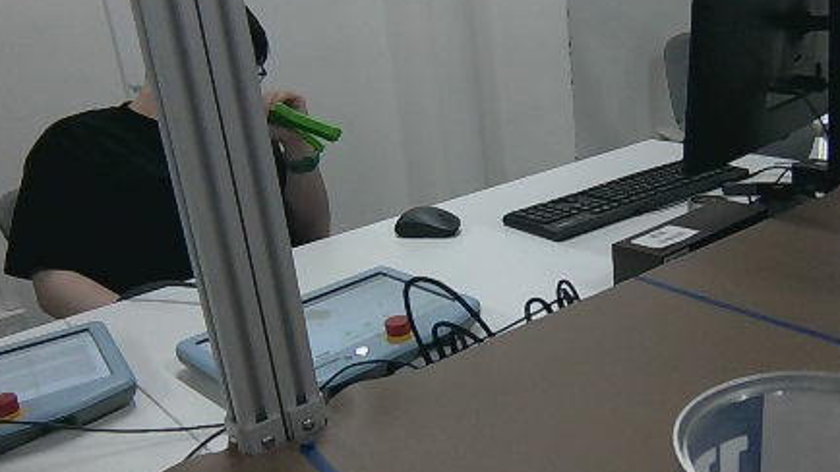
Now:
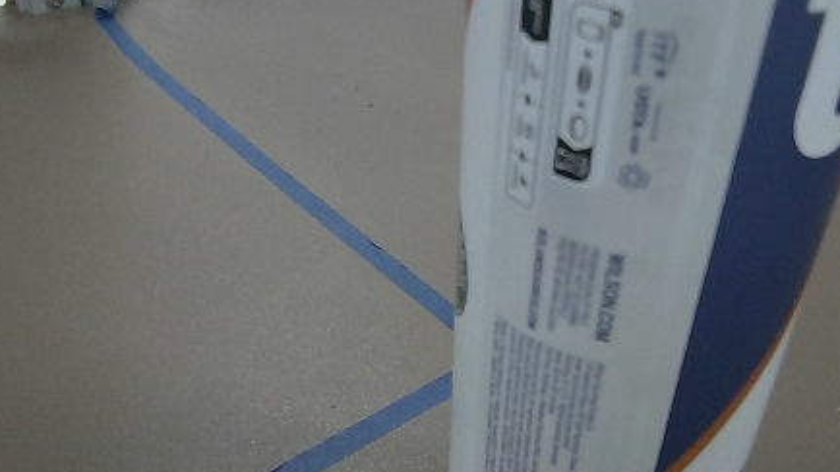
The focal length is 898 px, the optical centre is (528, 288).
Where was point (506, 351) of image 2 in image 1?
out of view
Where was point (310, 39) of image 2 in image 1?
[471, 445]
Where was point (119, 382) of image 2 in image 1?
out of view
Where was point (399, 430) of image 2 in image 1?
out of view
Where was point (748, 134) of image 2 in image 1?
out of view
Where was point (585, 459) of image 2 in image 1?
out of view
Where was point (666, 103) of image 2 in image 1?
out of view
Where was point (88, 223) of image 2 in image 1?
out of view
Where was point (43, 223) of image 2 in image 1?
out of view
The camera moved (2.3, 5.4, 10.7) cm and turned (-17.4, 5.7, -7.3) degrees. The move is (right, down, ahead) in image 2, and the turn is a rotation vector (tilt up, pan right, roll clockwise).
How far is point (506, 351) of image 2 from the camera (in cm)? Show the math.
In image 1: out of view, so can't triangulate
Depth by eye ≈ 17.4 cm
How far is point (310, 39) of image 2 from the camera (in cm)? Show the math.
In image 1: (471, 445)
Lens distortion: small
With the camera's turn undone = (471, 445) rotated by (17.4, -5.7, 7.3) degrees = (378, 156)
Shift in y = 156 - 39 = 117 px
Pixels from centre = 156 - 288 = -132 px
Depth = (focal length · move down - pixels from centre · move ahead) / shift = (898 · 5.4 - (-132) · 10.7) / 117 = (4849.2 - (-1412.4)) / 117 = 6261.6 / 117 = 53.5 cm
